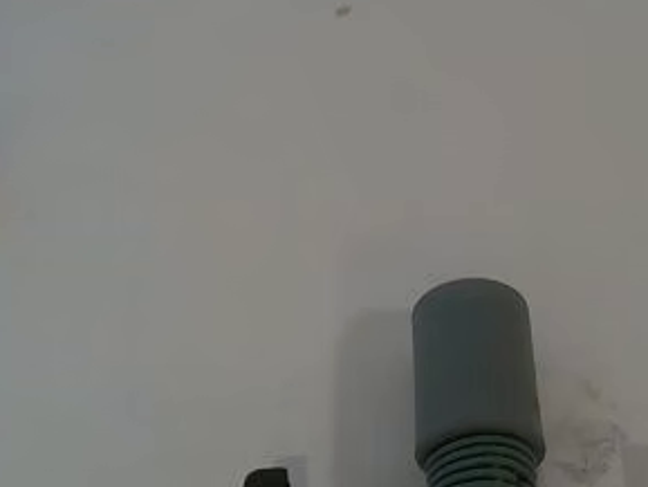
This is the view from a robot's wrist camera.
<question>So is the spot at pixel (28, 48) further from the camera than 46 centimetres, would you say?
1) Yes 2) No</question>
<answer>2</answer>
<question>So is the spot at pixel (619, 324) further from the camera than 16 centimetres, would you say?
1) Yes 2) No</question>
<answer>1</answer>
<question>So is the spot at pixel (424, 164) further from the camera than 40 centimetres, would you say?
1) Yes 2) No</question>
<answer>2</answer>
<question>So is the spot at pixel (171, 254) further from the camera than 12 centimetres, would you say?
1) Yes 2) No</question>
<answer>1</answer>
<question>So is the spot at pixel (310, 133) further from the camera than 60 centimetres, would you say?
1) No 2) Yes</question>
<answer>1</answer>
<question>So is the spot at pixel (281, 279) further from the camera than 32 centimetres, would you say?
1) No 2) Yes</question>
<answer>1</answer>
